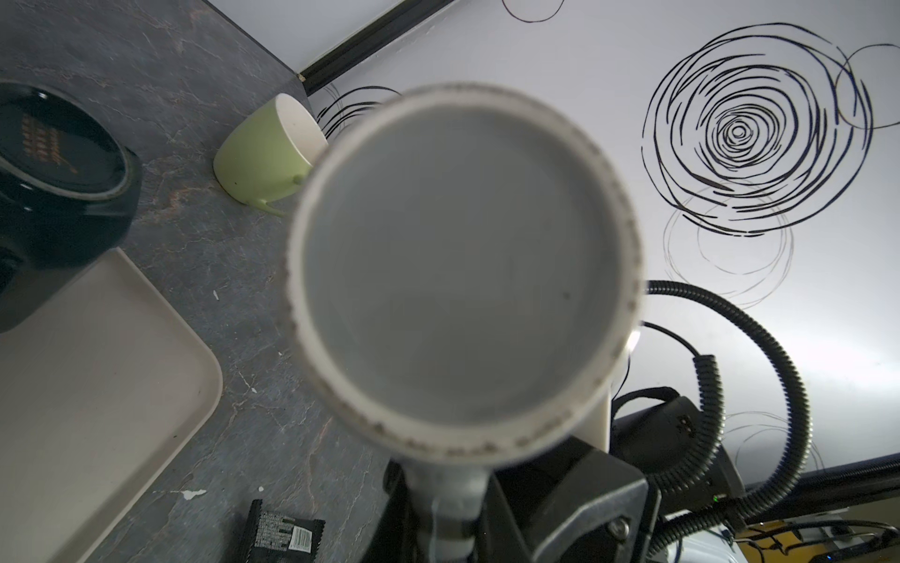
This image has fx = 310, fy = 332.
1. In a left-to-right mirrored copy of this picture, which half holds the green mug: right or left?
right
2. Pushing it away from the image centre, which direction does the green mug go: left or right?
left
